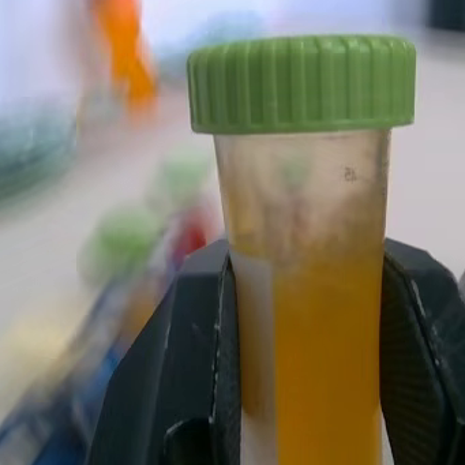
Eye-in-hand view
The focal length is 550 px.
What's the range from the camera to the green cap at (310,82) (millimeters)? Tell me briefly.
From the lens, the green cap at (310,82) is about 67 mm away.
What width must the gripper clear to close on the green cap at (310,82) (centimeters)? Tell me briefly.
The span of the green cap at (310,82) from edge to edge is 1.1 cm.
